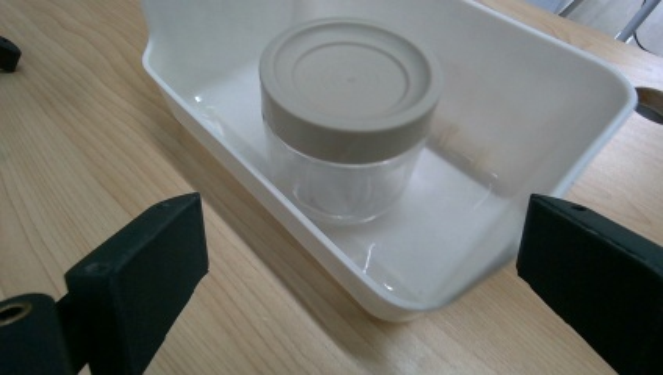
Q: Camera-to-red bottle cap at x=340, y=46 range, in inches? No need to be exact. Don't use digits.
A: not in frame
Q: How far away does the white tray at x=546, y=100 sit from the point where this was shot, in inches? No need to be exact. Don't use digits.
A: seven inches
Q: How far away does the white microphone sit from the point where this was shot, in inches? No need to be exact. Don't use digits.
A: white microphone not found
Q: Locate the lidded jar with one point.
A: x=349, y=117
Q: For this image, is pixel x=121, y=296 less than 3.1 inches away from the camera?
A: yes
